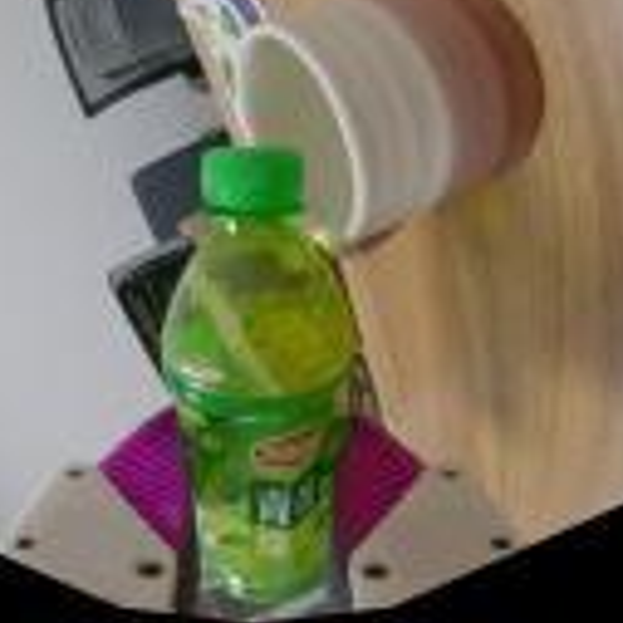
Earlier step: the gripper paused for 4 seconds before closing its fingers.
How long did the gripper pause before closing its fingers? It paused for 4 seconds.
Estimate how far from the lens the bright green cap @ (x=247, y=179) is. 9 cm
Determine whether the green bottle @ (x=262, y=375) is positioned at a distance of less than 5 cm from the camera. no
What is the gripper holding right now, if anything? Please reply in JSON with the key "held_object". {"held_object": "green plastic bottle"}
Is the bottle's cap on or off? On
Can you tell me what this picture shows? A gripper with purple fingers holds a green drink bottle in front of a white and pink cup, with a wooden surface and some dark objects nearby.
